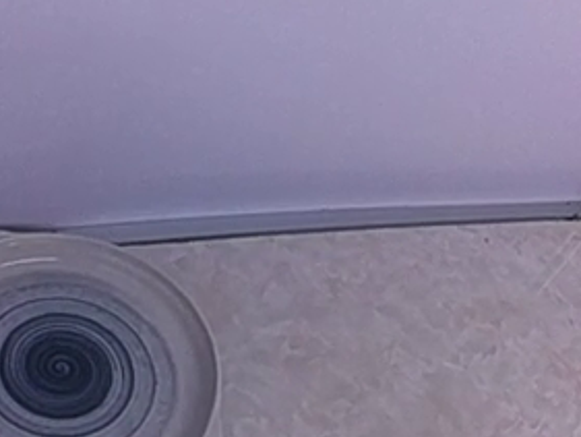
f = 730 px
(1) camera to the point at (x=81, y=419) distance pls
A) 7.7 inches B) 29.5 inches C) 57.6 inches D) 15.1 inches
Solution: D) 15.1 inches
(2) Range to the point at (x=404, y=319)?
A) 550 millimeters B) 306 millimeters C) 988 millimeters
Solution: A) 550 millimeters
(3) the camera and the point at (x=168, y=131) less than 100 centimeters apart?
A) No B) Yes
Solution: B) Yes
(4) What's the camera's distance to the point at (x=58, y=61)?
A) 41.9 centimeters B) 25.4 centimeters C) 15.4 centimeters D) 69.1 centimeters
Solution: A) 41.9 centimeters
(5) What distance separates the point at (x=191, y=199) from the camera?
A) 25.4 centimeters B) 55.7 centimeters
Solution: B) 55.7 centimeters
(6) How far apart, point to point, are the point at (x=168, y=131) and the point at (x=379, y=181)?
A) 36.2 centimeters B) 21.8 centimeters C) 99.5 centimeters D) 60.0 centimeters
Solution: B) 21.8 centimeters
